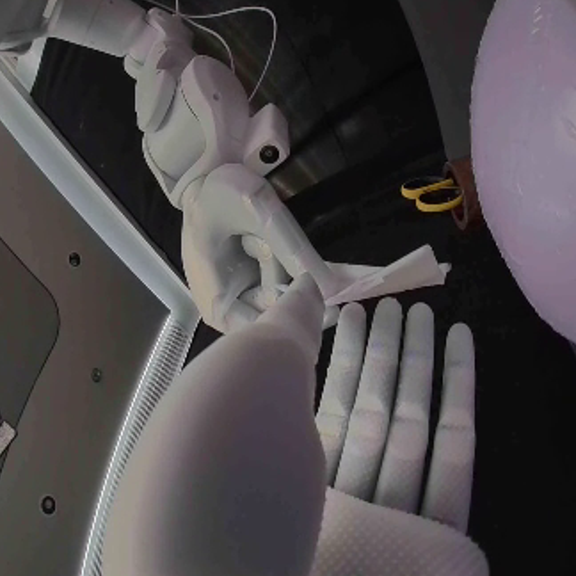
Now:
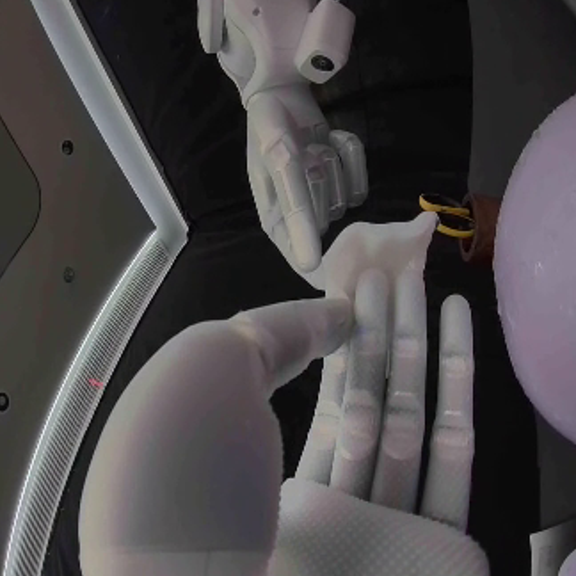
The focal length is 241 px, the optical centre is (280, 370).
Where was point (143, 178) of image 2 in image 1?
[149, 269]
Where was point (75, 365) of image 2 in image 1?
[115, 458]
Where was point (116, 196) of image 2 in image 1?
[128, 292]
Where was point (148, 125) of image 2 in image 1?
[143, 219]
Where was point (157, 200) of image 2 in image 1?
[167, 285]
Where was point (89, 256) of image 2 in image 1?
[113, 354]
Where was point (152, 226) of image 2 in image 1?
[166, 311]
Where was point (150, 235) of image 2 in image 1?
[166, 319]
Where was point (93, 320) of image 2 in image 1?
[126, 413]
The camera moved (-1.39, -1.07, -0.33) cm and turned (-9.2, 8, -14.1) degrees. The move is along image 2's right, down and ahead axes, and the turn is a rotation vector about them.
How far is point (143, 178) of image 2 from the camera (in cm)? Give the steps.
Same point in image 1: (149, 269)
Lens distortion: too large to triangulate
Depth by eye ≈ 109.4 cm
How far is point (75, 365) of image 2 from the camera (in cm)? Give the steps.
Same point in image 1: (115, 458)
Lens distortion: too large to triangulate
Depth by eye ≈ 95.9 cm
